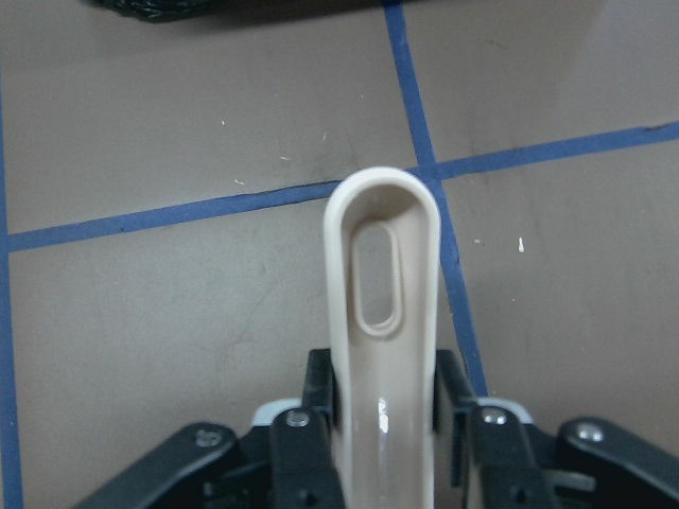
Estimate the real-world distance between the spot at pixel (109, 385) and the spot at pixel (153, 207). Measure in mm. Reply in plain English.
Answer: About 96 mm apart.
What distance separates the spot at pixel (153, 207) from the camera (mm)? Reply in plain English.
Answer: Roughly 270 mm from the viewpoint.
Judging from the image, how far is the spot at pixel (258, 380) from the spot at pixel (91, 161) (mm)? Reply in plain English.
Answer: ~152 mm
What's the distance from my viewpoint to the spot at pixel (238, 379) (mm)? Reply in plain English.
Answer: 254 mm from the camera.
